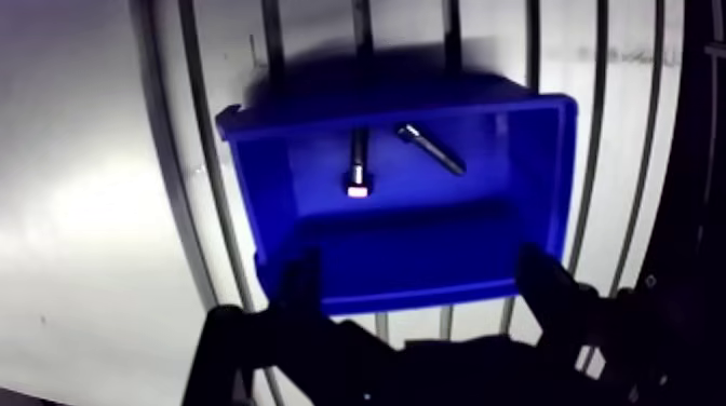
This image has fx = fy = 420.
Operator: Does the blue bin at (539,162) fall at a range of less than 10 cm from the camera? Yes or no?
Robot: No.
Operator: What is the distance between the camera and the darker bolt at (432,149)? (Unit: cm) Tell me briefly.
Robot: Somewhere near 22.9 cm.
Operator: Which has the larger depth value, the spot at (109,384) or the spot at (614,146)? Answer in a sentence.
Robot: The spot at (109,384) sits farther back.
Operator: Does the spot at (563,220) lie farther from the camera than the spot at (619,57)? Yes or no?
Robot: No.
